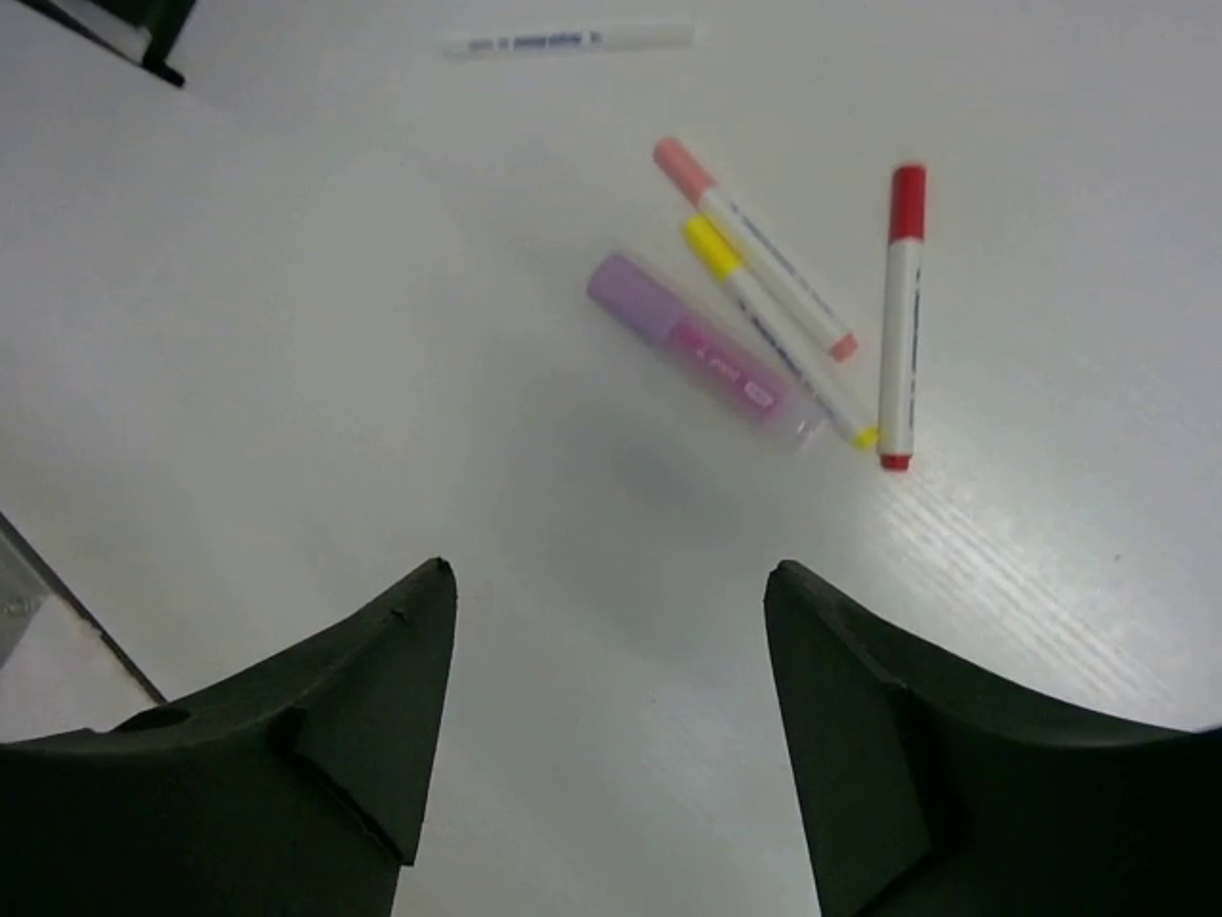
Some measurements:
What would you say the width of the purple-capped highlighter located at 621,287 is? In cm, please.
2.3 centimeters
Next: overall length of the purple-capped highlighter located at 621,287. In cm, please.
11.7 centimeters
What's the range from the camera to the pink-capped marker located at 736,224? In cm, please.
31.6 centimeters
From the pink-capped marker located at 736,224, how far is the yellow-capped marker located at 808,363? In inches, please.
2.6 inches
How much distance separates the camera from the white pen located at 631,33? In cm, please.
33.1 centimeters
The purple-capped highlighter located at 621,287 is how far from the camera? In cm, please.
32.7 centimeters
